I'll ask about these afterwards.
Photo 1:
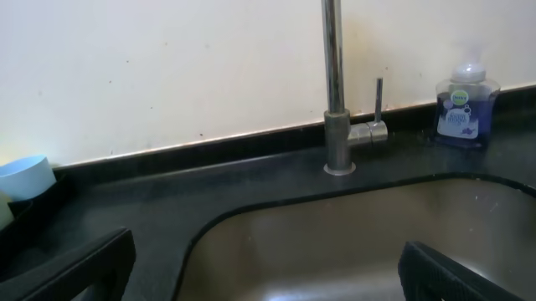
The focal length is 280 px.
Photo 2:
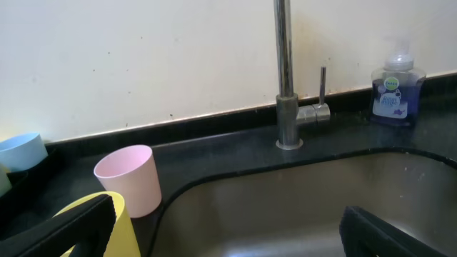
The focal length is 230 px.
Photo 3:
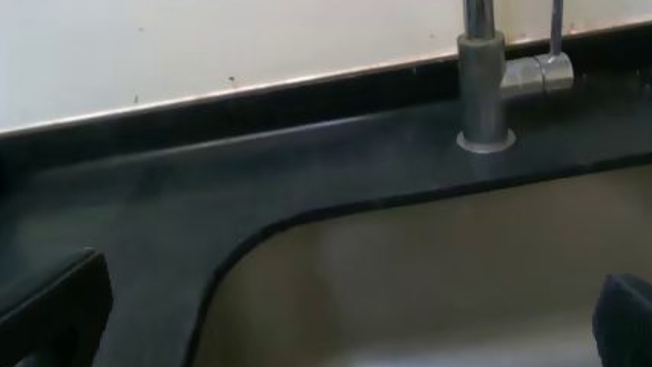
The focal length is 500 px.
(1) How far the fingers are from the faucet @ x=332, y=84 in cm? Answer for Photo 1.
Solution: Approximately 33.2 centimeters.
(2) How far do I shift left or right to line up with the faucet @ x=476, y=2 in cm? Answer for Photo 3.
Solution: Right by 9.1 centimeters.
